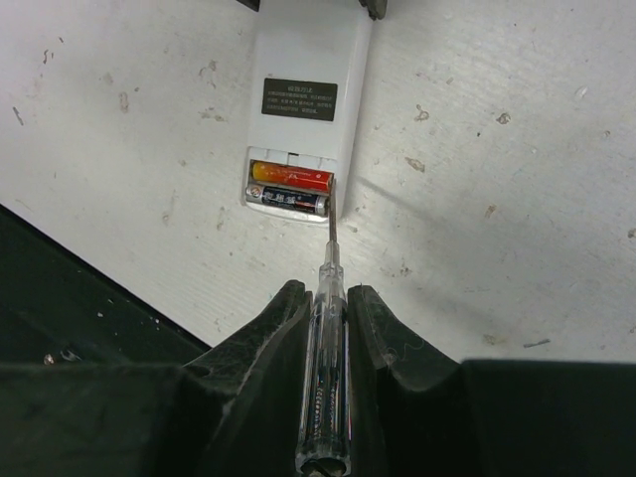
Which one is closer to the lens, pixel [291, 28] or pixel [245, 350], in this image?
Pixel [245, 350]
how far away is pixel [234, 179] from the camera in this shot
I need it in cm.
24.4 centimeters
Which is the more faraway one, pixel [300, 107] or pixel [344, 366]?
Pixel [300, 107]
Distance of pixel [344, 366] relative to pixel [291, 28] in cm?
15.9 centimeters
Which is nearer in depth, pixel [520, 350] or pixel [14, 78]?
Pixel [520, 350]
